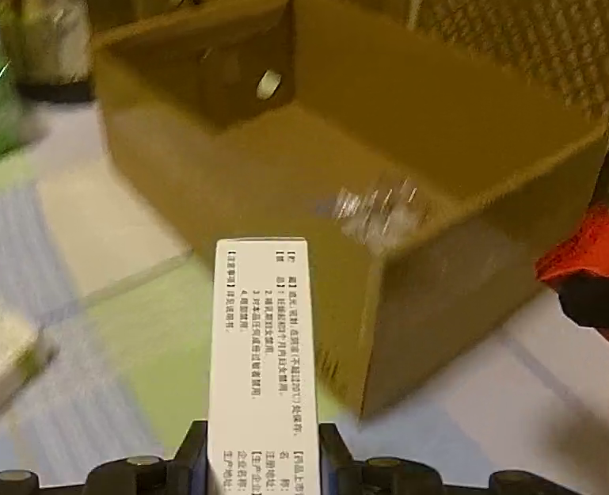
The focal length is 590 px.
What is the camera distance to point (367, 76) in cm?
50.9

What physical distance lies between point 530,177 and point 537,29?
2.017ft

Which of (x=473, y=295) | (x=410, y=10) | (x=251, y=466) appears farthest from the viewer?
(x=410, y=10)

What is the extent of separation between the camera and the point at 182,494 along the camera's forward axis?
0.10 m

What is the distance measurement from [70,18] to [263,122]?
0.802 ft

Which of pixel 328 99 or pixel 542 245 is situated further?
pixel 328 99

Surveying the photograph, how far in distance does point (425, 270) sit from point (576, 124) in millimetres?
179

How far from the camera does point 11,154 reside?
0.55m

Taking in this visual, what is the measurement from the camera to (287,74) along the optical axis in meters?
0.59

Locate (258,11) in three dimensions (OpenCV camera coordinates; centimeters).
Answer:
(-4.0, -22.0, 52.1)

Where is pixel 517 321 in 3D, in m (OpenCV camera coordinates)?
(0.147, 0.049, 0.389)

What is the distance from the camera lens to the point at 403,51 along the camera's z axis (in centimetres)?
45.8

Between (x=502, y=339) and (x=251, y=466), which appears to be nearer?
(x=251, y=466)

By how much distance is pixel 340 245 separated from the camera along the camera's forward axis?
0.858 ft

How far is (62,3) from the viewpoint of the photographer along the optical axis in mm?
566

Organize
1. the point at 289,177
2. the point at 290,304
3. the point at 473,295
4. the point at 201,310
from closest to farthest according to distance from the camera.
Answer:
the point at 290,304 < the point at 473,295 < the point at 201,310 < the point at 289,177

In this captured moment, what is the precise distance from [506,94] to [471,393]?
208mm

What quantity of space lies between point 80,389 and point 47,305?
0.09 m

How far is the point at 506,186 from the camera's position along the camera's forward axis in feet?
0.93

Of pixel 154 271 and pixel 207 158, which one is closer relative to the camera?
pixel 207 158

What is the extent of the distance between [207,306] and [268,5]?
11.69 inches

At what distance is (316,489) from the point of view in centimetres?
11.6

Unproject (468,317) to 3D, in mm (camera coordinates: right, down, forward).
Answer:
(96, 40, 338)
